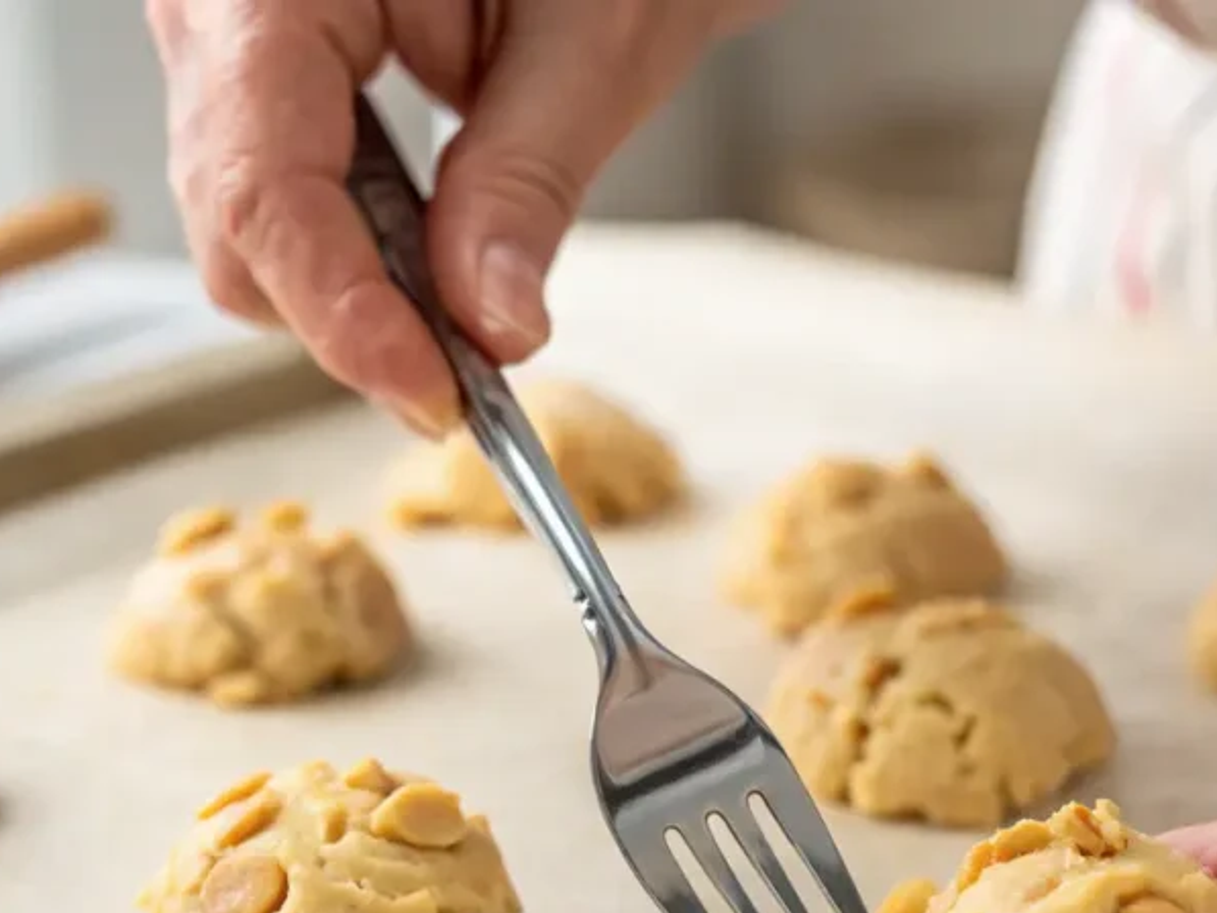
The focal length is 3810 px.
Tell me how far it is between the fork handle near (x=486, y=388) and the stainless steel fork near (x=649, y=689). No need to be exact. 2 in
